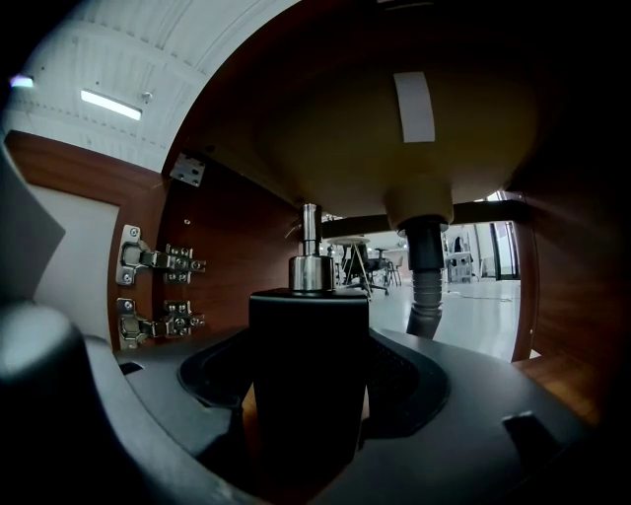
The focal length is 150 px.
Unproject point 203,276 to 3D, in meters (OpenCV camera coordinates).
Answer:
(-0.159, 0.033, 0.186)

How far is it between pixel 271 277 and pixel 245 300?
0.077 metres

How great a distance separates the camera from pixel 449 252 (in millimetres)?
3703

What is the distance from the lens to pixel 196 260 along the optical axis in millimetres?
179

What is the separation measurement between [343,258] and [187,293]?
1.917 meters

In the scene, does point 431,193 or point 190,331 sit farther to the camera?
point 190,331

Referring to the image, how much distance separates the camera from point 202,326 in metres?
0.174

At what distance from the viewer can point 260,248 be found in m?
0.292

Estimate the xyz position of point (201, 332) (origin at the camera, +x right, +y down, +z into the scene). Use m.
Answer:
(-0.161, 0.114, 0.170)

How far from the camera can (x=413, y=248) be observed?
0.138 metres

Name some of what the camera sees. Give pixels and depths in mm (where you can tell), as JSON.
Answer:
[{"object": "black soap dispenser", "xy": [308, 346]}, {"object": "grey drain pipe", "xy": [426, 287], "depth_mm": 128}]

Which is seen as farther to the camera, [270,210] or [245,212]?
[270,210]

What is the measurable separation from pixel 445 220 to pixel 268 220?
304 mm

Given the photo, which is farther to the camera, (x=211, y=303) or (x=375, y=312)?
(x=375, y=312)

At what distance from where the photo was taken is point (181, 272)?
158mm

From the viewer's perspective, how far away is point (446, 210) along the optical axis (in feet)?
0.378

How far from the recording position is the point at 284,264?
35.2 cm

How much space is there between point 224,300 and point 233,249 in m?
0.086
